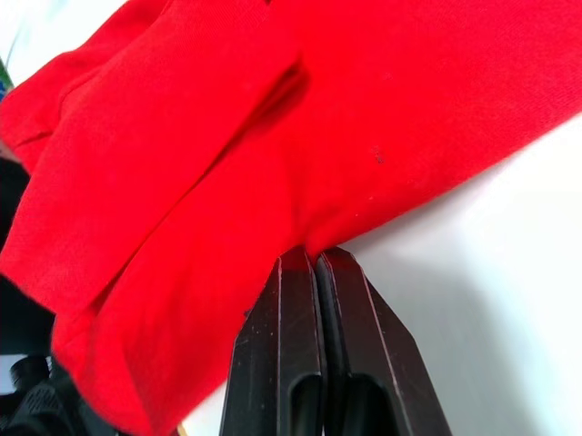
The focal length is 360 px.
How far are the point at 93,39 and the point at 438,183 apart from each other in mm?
132

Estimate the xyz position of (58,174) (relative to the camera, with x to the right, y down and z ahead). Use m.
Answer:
(-0.072, -0.013, 0.109)

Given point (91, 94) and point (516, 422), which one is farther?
point (91, 94)

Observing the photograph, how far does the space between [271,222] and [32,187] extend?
0.08 meters

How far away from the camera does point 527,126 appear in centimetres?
7.8

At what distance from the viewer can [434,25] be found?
8.5 centimetres

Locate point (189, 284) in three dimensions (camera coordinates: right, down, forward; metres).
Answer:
(-0.031, 0.021, 0.108)

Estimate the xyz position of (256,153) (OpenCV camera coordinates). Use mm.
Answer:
(-10, -18, 104)

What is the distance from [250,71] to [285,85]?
0.034 feet

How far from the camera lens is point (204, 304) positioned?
0.11 m

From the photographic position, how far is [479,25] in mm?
82

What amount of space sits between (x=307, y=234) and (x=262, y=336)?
0.121 feet

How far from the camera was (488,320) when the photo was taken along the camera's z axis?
8.3cm

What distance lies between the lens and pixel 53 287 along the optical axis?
0.11 m

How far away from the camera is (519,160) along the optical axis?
80mm

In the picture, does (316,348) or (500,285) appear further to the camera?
(500,285)

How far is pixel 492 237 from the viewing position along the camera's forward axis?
8.5cm

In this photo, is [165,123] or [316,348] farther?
[165,123]

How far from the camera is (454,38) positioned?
0.08m

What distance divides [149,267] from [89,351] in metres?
0.04
